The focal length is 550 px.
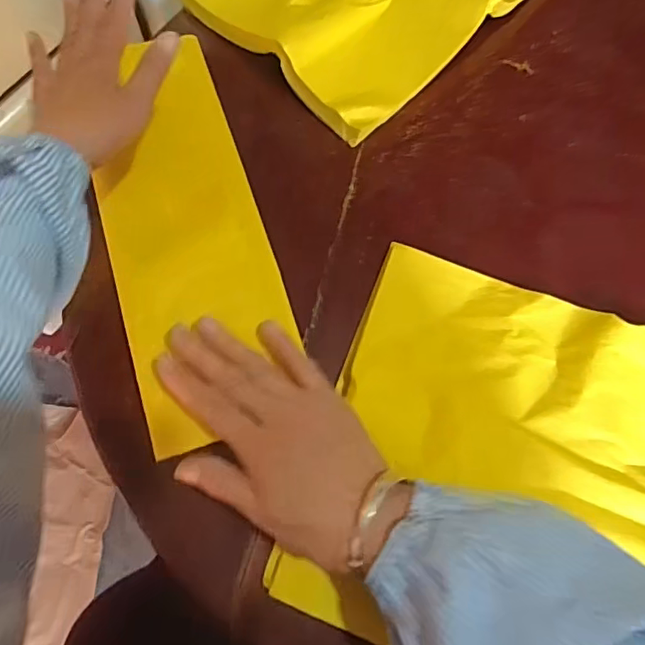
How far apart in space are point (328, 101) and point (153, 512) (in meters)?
0.354

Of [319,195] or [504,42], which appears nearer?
[319,195]

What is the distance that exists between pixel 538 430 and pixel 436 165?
0.229 m

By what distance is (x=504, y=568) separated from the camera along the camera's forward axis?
28.2 cm

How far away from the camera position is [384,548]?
310 millimetres

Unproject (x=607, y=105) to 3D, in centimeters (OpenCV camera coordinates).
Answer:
(25.8, -20.0, 51.3)

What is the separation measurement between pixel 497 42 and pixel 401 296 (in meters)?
0.289

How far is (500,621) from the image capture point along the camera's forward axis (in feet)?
0.907

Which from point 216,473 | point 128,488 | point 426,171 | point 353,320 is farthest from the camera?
point 426,171

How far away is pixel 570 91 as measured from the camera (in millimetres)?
516

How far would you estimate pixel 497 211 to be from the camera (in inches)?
18.79

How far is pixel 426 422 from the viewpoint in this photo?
40.7 cm

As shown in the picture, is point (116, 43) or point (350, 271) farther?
point (350, 271)

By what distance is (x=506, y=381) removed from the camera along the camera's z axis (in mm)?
419

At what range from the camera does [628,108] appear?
512mm

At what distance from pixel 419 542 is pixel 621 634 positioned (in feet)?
0.288

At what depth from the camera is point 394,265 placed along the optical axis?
434 mm

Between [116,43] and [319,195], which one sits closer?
[116,43]

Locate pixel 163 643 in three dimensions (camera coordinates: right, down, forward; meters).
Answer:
(-0.117, 0.231, 0.417)

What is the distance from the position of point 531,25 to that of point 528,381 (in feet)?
1.169

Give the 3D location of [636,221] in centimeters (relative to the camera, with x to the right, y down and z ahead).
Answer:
(24.8, -8.3, 46.2)

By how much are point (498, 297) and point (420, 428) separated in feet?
0.399

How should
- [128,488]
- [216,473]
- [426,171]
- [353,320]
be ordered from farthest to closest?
1. [426,171]
2. [353,320]
3. [128,488]
4. [216,473]
